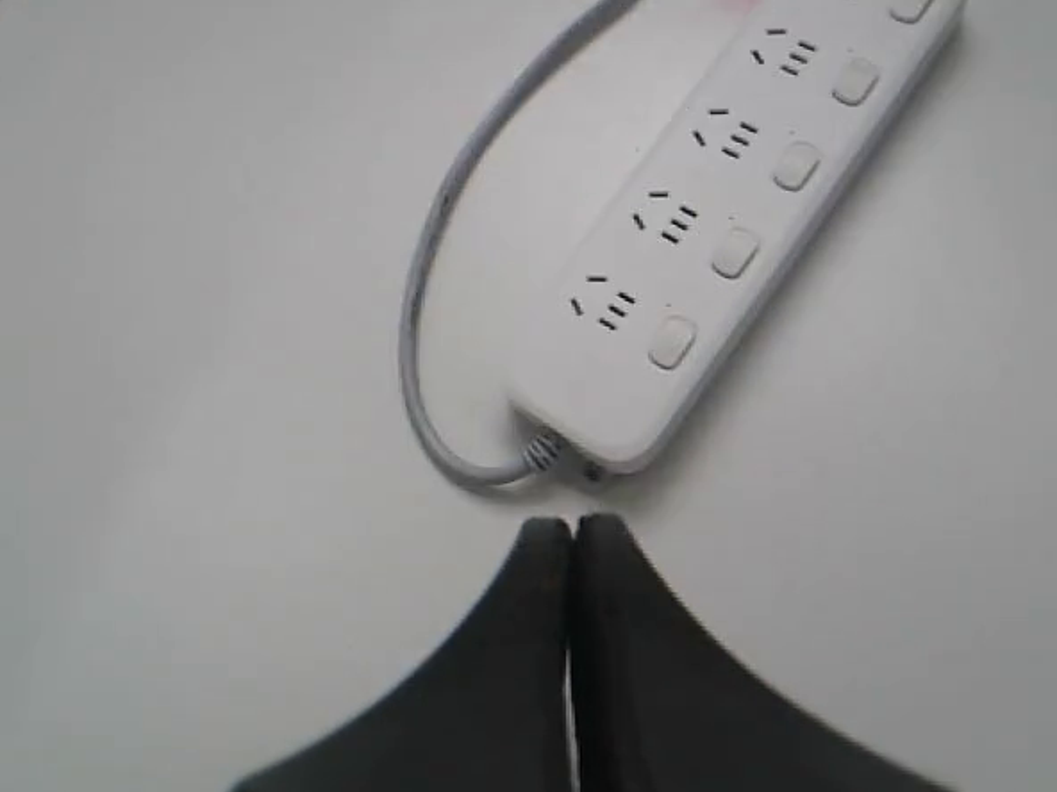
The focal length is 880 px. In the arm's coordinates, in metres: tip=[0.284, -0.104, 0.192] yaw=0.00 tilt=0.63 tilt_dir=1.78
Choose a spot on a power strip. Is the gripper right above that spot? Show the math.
Power strip: at (697, 241)
Going straight down, the gripper lands at: (659, 613)
Offset right in the picture ≈ 0.018 m
Offset up in the picture ≈ 0.136 m
Picture right, in the arm's axes = (cos(yaw), sin(yaw)) = (cos(0.00), sin(0.00)) = (1.000, 0.000)
Picture up, in the arm's axes = (-sin(yaw), cos(yaw)) = (0.000, 1.000)
Move = offset right × picture right + offset up × picture up = 0.018 × (1.000, 0.000) + 0.136 × (0.000, 1.000) = (0.018, 0.136) m
Target = tip + move = (0.284, -0.104) + (0.018, 0.136) = (0.302, 0.032) m
Length of the move = √(0.018² + 0.136²) = 0.137 m
Lined up (within 0.02 m)? 0.137 ≥ 0.02, so no
